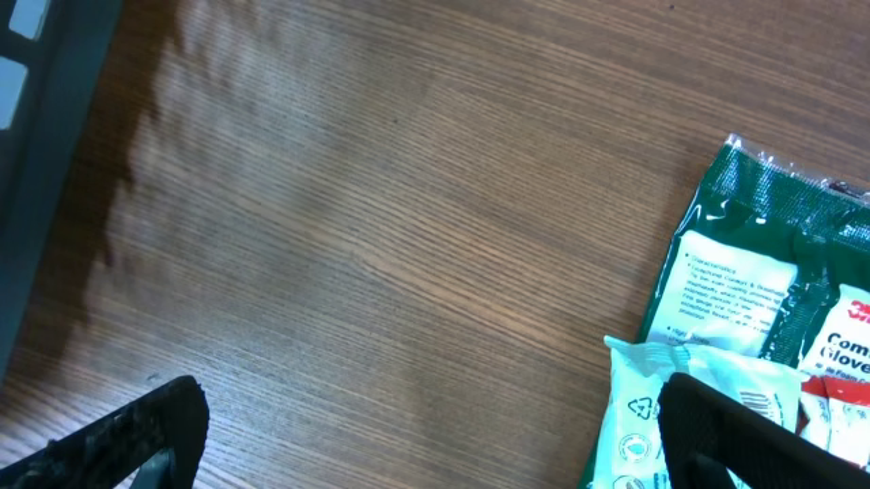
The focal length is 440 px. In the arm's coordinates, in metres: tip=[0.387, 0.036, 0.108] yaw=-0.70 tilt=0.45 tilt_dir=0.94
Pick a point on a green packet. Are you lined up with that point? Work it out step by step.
Green packet: pixel (763, 273)
Going straight down, the gripper lands at: (443, 314)
Offset right in the image ≈ 0.147 m
Offset up in the image ≈ 0.022 m
Image right, in the arm's axes = (cos(yaw), sin(yaw)) = (cos(-0.70), sin(-0.70)) = (0.765, -0.644)
Image up, in the arm's axes = (-sin(yaw), cos(yaw)) = (0.644, 0.765)
Move = offset right · image right + offset up · image up = 0.147 · (0.765, -0.644) + 0.022 · (0.644, 0.765) = (0.127, -0.078) m
New position = tip + move = (0.387, 0.036) + (0.127, -0.078) = (0.514, -0.042) m
Length of the move = √(0.127² + (-0.078)²) = 0.149 m
Lined up (within 0.02 m)? 0.149 ≥ 0.02, so no
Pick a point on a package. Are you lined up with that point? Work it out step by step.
Package: pixel (759, 382)
Going straight down, the gripper lands at: (443, 314)
Offset right in the image ≈ 0.134 m
Offset up in the image ≈ -0.023 m
Image right, in the arm's axes = (cos(yaw), sin(yaw)) = (cos(-0.70), sin(-0.70)) = (0.765, -0.644)
Image up, in the arm's axes = (-sin(yaw), cos(yaw)) = (0.644, 0.765)
Move = offset right · image right + offset up · image up = 0.134 · (0.765, -0.644) + (-0.023) · (0.644, 0.765) = (0.088, -0.104) m
New position = tip + move = (0.387, 0.036) + (0.088, -0.104) = (0.475, -0.068) m
Length of the move = √(0.088² + (-0.104)²) = 0.136 m
Lined up (within 0.02 m)? 0.136 ≥ 0.02, so no
